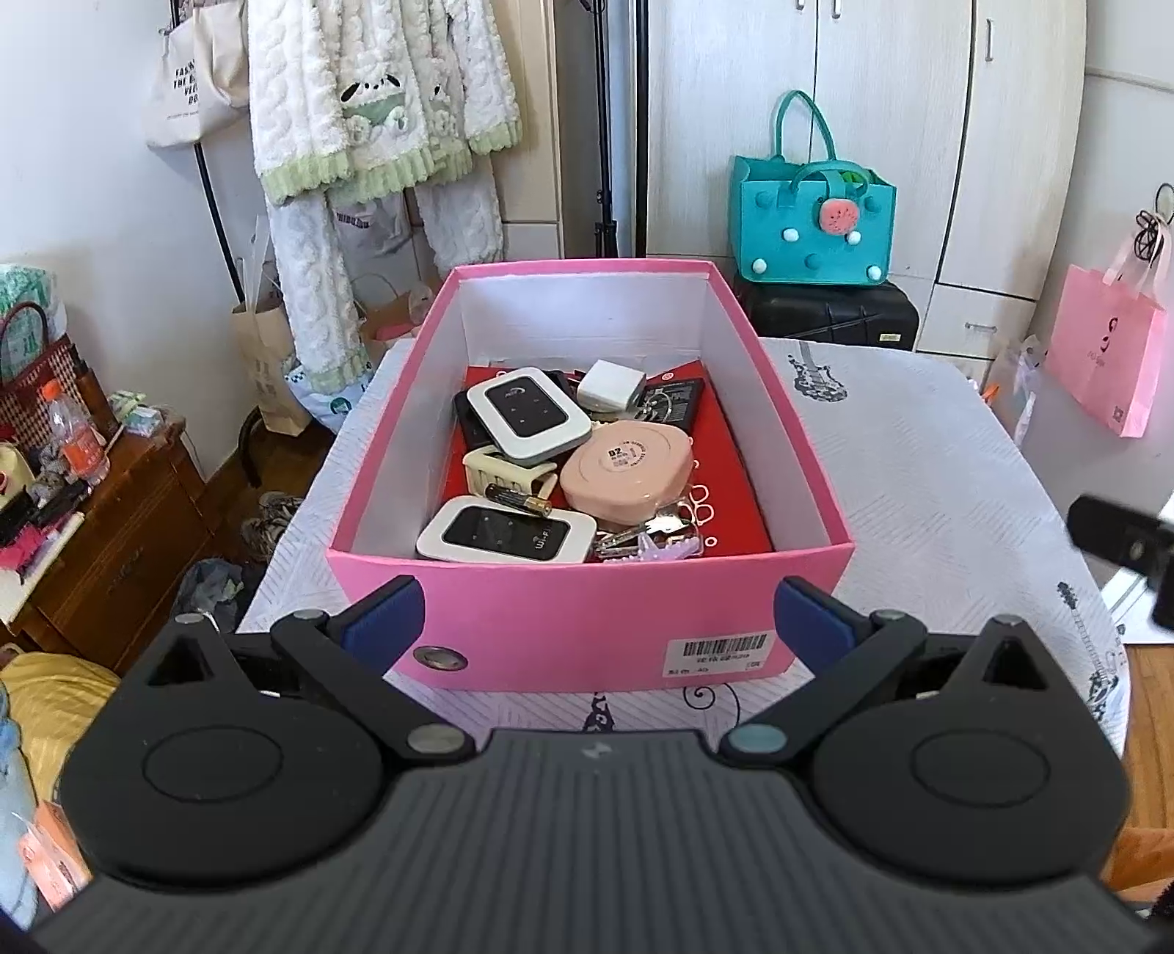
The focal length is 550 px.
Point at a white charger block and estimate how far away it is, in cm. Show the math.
Position in the image: (611, 384)
Endpoints: (581, 381), (639, 397)
Size in the image = √((639 - 581)² + (397 - 381)²) = 60 px
Actual size ≈ 4.7 cm
Distance = focal length × actual size / size in the image = 550 × 4.7 / 60 = 43.1 cm
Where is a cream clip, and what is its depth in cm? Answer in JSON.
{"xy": [507, 476], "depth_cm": 33.9}
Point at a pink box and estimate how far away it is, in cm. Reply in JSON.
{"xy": [588, 632], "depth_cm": 22.2}
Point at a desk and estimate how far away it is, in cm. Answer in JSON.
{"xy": [918, 478], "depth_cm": 38.6}
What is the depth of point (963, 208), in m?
0.94
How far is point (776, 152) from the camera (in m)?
0.93
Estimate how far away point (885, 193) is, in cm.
80.3
